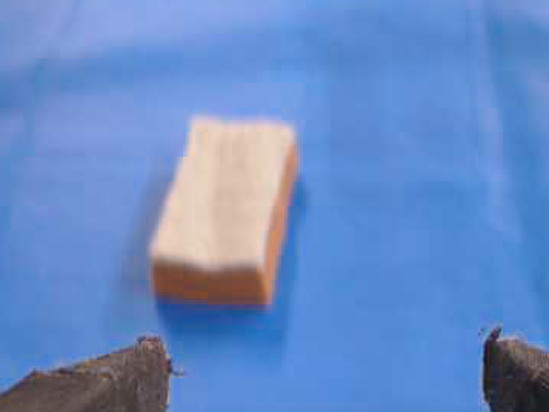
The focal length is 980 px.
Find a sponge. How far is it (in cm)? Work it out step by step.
Position in the image: (216, 248)
Edges: (166, 199), (285, 221)
Span in pixels = √((285 − 166)² + (221 − 199)²) = 121 px
Actual span ≈ 6.0 cm
Distance from the camera = focal length × actual span / span in pixels = 980 × 6.0 / 121 = 48.6 cm
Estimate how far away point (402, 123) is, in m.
0.561
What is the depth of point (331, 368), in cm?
44.5
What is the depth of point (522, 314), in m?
0.461
